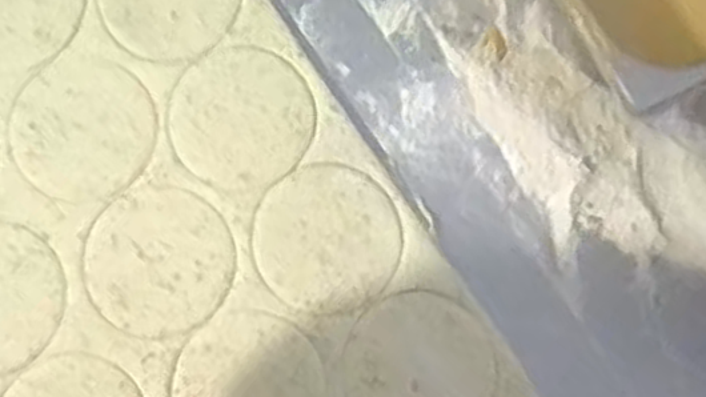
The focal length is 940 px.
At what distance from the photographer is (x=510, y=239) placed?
2.134 ft

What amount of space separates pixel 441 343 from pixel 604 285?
0.120 metres

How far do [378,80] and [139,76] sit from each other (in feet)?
0.556

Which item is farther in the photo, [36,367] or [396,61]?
[396,61]

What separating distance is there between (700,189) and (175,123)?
0.358m

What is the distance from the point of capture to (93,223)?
2.062 ft

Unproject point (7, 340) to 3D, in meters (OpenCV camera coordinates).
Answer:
(-0.227, 0.093, 0.609)

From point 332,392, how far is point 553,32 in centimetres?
29.7

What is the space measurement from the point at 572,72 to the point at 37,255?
0.392m

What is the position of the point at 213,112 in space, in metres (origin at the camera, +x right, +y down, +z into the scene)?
(-0.096, -0.059, 0.645)

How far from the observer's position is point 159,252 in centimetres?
62.6

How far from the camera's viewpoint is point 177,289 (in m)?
0.621

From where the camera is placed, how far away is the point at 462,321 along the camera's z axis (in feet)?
2.024

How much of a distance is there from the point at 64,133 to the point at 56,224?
2.55 inches

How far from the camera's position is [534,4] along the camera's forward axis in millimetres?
690

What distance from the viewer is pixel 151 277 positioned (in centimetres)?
62.2

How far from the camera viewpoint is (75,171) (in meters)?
0.637

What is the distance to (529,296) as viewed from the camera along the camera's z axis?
64.7 cm

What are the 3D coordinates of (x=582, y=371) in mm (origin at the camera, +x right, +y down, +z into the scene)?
(153, 115, 646)
